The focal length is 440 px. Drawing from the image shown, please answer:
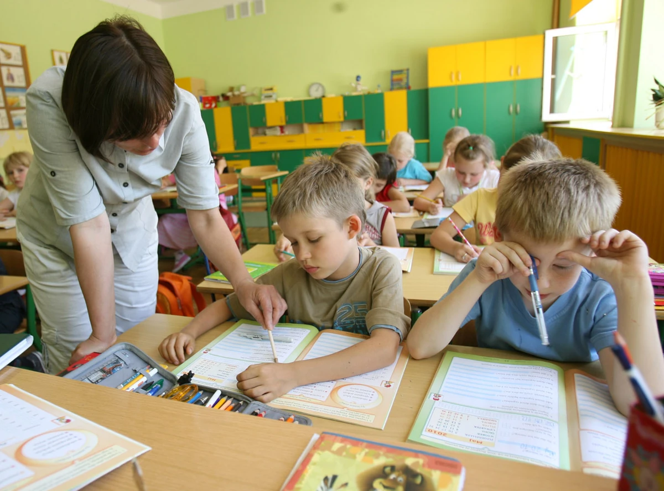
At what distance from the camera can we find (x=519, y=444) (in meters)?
0.69

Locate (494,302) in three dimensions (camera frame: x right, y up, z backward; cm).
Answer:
(40, -14, -108)

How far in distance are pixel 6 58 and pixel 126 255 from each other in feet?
18.1

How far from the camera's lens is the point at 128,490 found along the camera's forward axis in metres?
0.49

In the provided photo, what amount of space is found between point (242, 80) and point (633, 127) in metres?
6.18

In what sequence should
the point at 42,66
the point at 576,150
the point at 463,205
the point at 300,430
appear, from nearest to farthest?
the point at 300,430 < the point at 463,205 < the point at 576,150 < the point at 42,66

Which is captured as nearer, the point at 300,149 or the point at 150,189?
the point at 150,189

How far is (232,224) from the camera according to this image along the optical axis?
406 cm

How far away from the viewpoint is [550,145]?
2035 millimetres

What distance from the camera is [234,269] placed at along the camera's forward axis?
131 centimetres

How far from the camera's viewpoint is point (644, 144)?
291 centimetres

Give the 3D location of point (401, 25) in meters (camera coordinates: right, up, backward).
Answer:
(1.09, 3.42, -6.84)

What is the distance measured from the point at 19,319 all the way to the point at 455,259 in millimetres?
2088

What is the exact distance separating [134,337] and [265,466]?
0.85 m

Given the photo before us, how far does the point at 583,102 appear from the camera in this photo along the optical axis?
548 cm

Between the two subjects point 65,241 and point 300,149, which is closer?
point 65,241

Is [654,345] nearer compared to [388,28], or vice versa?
[654,345]

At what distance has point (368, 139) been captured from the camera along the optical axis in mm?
7062

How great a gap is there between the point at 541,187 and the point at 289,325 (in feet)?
2.38

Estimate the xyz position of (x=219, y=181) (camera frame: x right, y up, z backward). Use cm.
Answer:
(-118, 67, -461)

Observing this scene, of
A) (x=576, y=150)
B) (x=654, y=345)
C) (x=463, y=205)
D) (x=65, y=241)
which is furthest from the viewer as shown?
(x=576, y=150)

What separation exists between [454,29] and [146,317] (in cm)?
660

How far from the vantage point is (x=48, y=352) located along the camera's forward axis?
4.56 feet
